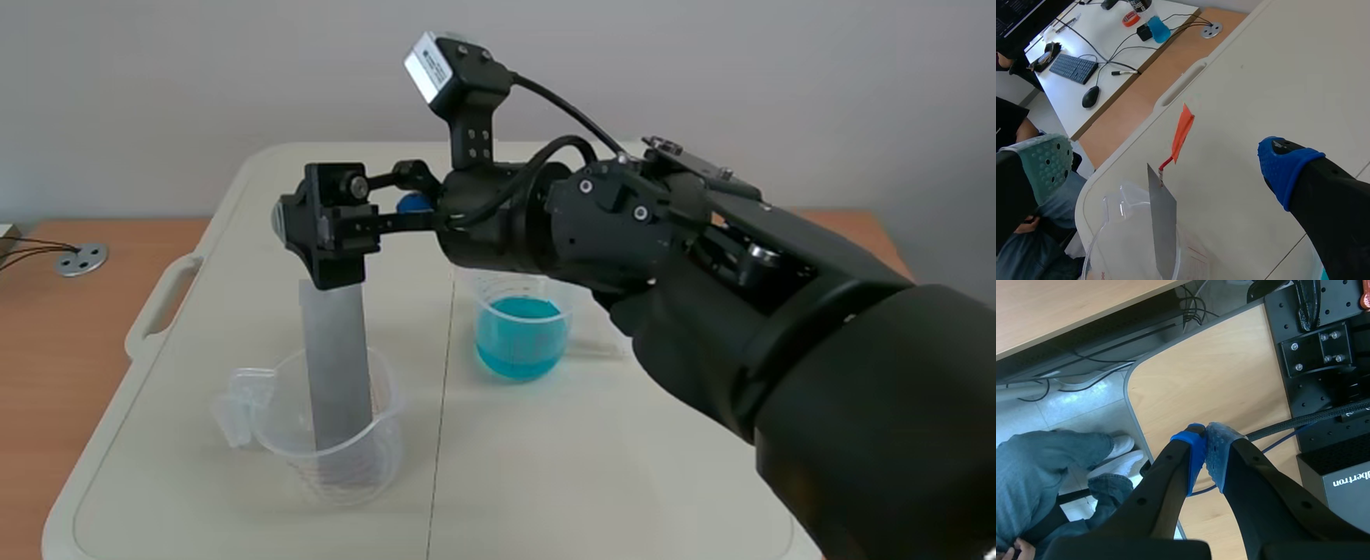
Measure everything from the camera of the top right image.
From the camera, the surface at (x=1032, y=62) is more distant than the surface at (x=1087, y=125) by 47.4 centimetres.
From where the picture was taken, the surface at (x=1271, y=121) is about 27.9 centimetres away.
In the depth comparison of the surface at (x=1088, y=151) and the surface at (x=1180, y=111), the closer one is the surface at (x=1180, y=111).
